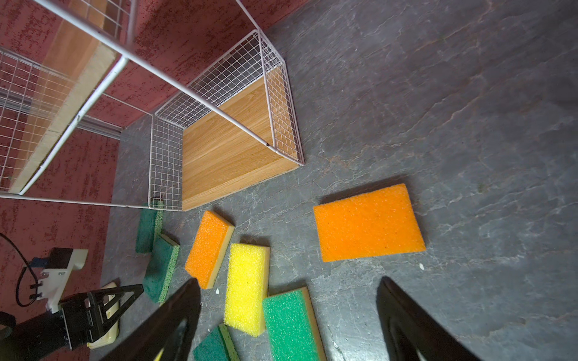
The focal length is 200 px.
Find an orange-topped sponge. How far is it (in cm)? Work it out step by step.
Position in the image: (366, 224)
Edge pixels: (319, 240), (415, 216)
Size in the image = sqrt((415 - 319)^2 + (240 - 216)^2) = 99 px
True size ≈ 11.3 cm
Distance from the camera = focal length * true size / size in the image = 200 * 11.3 / 99 = 22.8 cm
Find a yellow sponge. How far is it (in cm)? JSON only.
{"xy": [247, 280], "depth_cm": 31.2}
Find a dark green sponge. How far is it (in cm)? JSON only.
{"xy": [151, 216], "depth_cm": 49.3}
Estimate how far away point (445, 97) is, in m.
0.24
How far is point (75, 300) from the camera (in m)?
0.31
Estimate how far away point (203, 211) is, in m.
0.43
